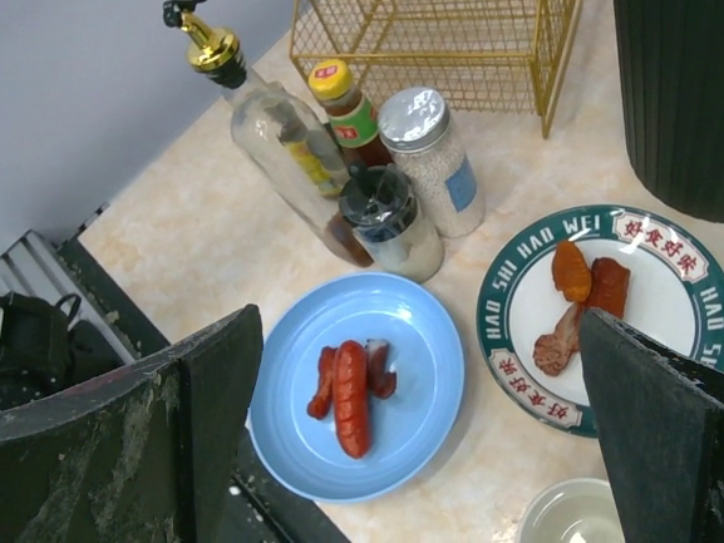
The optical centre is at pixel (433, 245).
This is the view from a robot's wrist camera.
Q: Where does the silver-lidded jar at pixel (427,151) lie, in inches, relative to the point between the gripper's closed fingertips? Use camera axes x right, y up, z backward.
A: (0.0, 3.7, -10.8)
